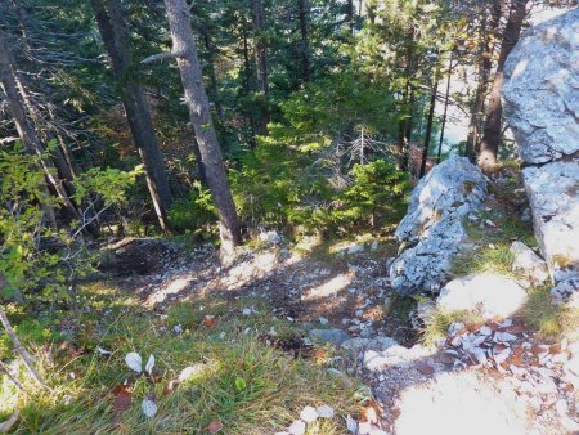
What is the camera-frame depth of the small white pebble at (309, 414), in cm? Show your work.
Edge pixels: (299, 415), (318, 415)
True span parallel to the image plane ≈ 13.7 cm
Span in the image = 318 - 299 = 19 px
Focal length ≈ 380 px
Distance from the camera = focal length × true span / span in the image = 380 × 13.7 / 19 = 274.0 cm
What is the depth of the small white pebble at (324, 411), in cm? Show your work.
Edge pixels: (316, 411), (334, 411)
True span parallel to the image plane ≈ 13.3 cm
Span in the image = 334 - 316 = 18 px
Distance from the camera = focal length × true span / span in the image = 380 × 13.3 / 18 = 280.8 cm
